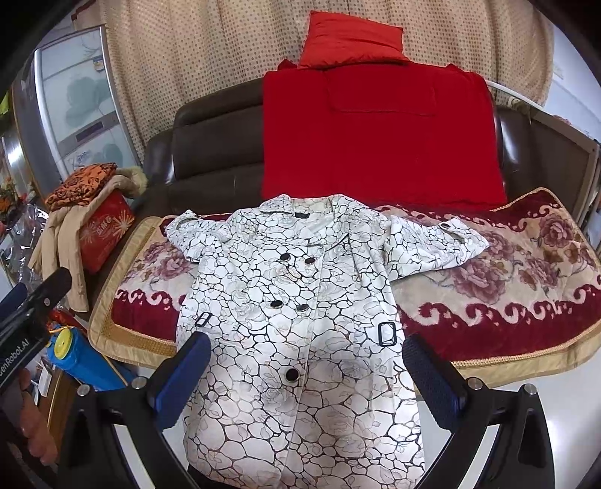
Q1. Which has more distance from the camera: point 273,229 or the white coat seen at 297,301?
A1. point 273,229

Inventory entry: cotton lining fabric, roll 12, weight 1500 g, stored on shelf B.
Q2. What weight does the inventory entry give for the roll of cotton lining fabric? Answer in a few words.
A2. 1500 g

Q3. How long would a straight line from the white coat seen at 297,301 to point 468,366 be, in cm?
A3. 35.5

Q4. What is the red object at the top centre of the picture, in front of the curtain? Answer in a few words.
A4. A red pillow

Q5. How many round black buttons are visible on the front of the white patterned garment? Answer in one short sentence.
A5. There are five round black buttons.

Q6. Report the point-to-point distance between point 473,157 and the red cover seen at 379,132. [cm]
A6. 36.3

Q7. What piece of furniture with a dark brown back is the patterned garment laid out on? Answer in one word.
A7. Sofa

